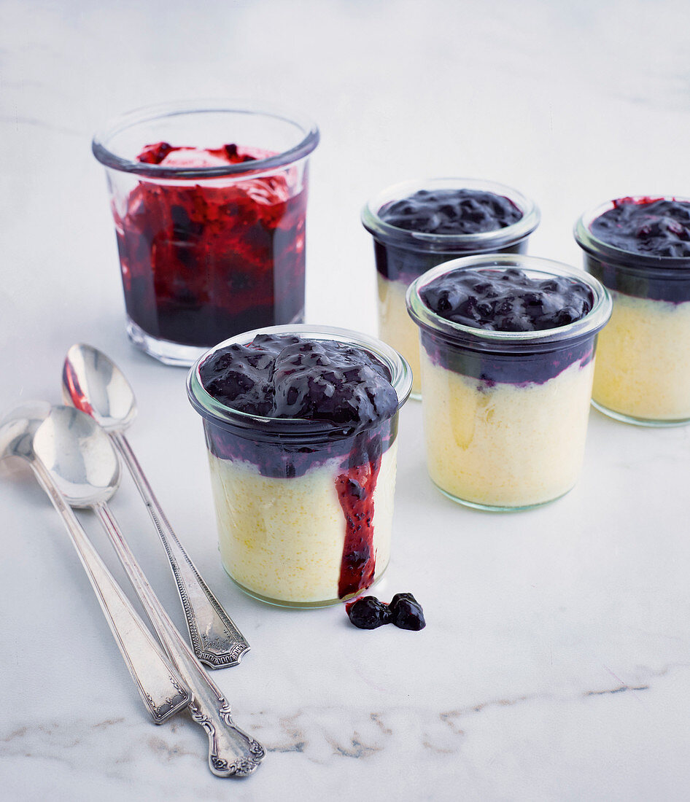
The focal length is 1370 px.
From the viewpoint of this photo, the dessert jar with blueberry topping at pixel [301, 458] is 351 mm away.
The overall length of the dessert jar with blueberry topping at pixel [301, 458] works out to 74 mm.
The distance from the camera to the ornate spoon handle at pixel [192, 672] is 352 mm.
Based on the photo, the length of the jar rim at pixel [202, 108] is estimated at 81 mm.
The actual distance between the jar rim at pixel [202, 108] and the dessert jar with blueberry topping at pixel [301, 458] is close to 221 mm.
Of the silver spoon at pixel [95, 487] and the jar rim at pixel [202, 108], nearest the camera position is the silver spoon.
